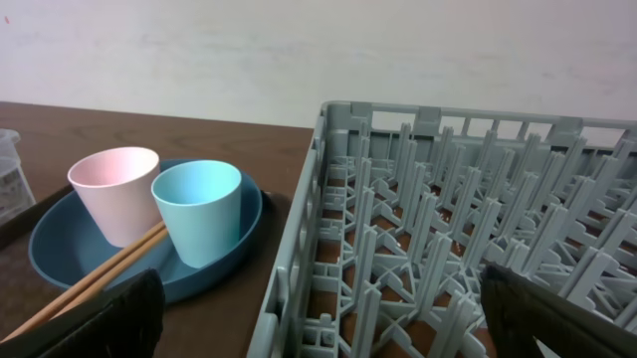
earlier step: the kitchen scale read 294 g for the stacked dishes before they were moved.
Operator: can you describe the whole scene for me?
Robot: a dark wooden table stands against a plain pale wall, with an empty grey dish rack on the right. on the left, a blue plate holds a pink cup, a light-blue cup and two thin wooden sticks, and part of a clear container shows at the left edge. dark gripper fingers poke in from the bottom corners.
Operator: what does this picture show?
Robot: a grey plastic dish rack on a dark wooden table next to a blue plate holding two cups and a pair of wooden sticks that look like chopsticks.
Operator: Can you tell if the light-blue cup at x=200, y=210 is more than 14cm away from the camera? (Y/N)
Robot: Y
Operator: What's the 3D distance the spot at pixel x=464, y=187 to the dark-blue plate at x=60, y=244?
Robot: Around 40.0cm
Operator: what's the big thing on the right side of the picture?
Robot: a grey dish rack
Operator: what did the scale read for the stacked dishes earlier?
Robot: 294 g
